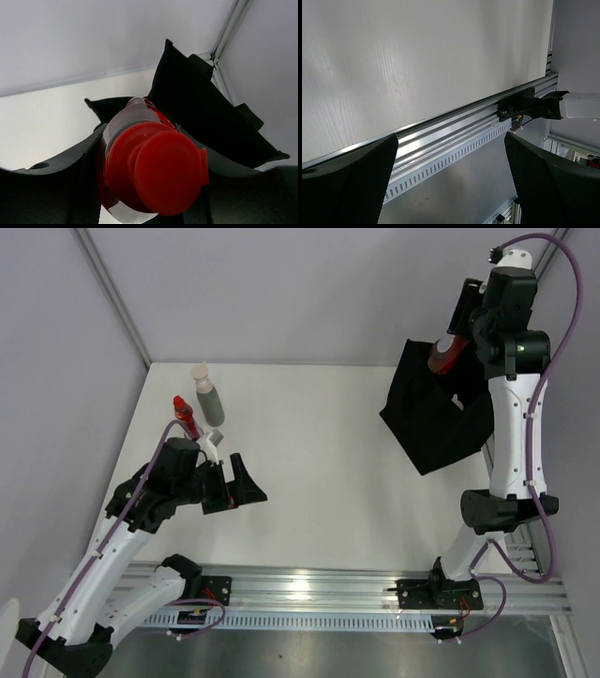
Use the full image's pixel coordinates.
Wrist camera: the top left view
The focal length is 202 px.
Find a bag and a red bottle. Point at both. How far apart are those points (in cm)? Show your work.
Bag: pixel (198, 105), depth ≈ 34.4 cm
Red bottle: pixel (149, 170), depth ≈ 6.1 cm
Gap in the image plane ≈ 9.2 cm
Depth gap = 34.4 − 6.1 = 28.3 cm
Straight-line distance = √(gap in the image plane² + depth gap²) = √(9.2² + 28.3²) = 29.8 cm
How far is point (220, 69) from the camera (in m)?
0.68
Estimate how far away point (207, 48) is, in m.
0.67
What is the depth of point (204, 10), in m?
0.51
